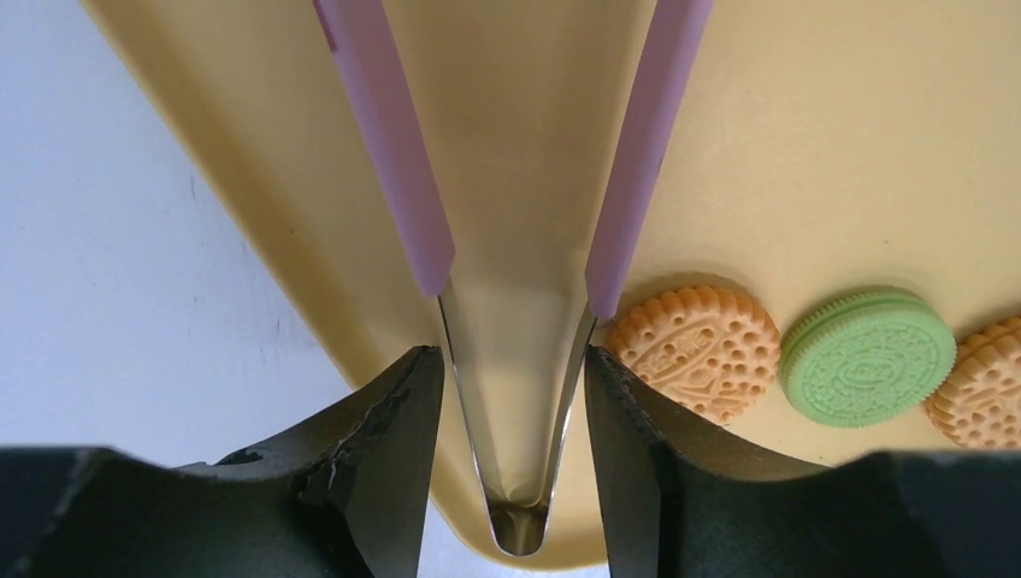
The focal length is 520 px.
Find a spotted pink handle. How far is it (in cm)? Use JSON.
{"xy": [671, 41], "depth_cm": 10.2}
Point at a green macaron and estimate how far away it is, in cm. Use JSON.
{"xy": [869, 352], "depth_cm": 14.2}
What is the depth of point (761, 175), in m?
0.126
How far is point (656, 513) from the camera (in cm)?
7.1
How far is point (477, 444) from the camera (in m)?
0.175
